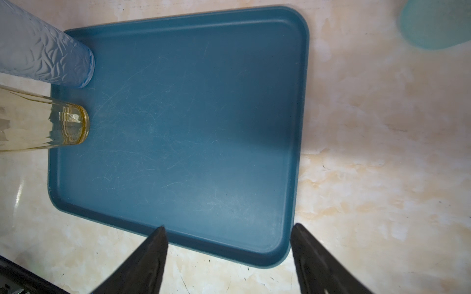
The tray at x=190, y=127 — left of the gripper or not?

yes

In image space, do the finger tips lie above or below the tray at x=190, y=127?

below

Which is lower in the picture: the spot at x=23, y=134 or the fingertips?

the fingertips

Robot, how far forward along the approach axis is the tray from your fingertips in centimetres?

about 13.5 cm

